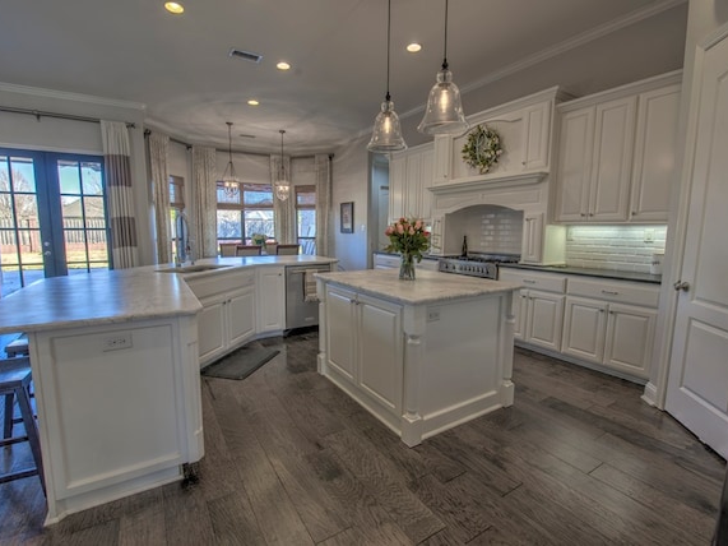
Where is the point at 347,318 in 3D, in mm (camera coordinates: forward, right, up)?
(2744, -128, -345)

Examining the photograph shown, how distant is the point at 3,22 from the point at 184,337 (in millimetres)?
3623

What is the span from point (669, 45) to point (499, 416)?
334cm

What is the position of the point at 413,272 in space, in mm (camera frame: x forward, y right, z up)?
(2735, 374, 4)

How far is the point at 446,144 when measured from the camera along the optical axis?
461cm

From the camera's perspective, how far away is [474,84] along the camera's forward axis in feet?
15.0

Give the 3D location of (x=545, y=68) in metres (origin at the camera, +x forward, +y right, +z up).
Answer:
(3.88, 1.93, 2.18)

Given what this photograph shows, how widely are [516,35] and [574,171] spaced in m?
1.40

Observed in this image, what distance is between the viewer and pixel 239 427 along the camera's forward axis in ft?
7.68

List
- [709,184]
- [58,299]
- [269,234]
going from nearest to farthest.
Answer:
1. [58,299]
2. [709,184]
3. [269,234]

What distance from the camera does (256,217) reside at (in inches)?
319

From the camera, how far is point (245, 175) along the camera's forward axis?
309 inches

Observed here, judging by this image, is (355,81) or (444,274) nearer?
(444,274)

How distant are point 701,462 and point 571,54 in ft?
11.9

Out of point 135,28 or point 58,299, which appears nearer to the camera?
point 58,299

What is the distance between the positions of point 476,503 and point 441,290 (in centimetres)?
114

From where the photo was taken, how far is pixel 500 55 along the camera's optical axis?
3.83 metres

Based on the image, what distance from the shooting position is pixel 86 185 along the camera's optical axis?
4.84 meters

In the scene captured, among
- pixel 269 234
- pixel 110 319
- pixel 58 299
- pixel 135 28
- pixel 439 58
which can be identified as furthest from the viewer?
pixel 269 234

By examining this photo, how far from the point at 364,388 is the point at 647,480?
1645 mm

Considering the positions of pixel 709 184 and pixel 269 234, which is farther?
pixel 269 234

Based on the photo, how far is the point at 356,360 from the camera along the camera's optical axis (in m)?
2.67

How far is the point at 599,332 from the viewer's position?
3.18m
